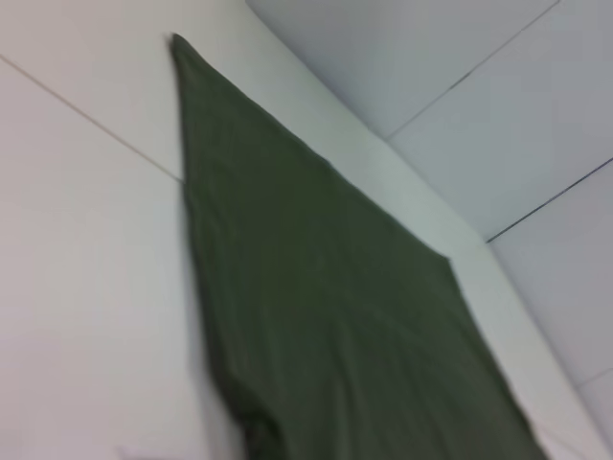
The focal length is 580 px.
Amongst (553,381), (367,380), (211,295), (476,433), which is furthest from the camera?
(553,381)

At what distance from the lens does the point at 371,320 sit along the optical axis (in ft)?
1.717

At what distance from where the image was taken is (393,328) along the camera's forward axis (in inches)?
21.74

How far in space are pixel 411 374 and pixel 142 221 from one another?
0.940 ft

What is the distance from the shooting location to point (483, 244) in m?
1.287

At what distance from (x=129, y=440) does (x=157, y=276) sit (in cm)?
10.4

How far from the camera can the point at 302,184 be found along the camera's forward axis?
60.1 cm

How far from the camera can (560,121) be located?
3.756 ft

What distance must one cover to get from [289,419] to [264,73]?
20.69 inches

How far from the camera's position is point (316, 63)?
38.60 inches

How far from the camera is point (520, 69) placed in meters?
1.056

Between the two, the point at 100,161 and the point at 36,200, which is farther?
the point at 100,161

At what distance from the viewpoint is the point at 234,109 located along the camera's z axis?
574mm

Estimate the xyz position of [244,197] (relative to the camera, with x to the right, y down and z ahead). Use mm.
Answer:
(-45, -30, 474)

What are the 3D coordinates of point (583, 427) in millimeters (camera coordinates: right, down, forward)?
(446, 305, 926)

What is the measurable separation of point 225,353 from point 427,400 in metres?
0.249

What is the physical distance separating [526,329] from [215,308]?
2.835 feet

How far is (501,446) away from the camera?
575 millimetres

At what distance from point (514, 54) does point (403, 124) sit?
0.727 feet

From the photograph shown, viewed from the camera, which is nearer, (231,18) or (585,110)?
(231,18)

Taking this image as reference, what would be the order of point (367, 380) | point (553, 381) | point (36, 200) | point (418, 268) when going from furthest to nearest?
point (553, 381)
point (418, 268)
point (367, 380)
point (36, 200)

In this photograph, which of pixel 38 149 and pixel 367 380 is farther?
pixel 367 380

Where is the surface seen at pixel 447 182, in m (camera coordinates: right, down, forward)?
(0.304, -0.106, 1.207)
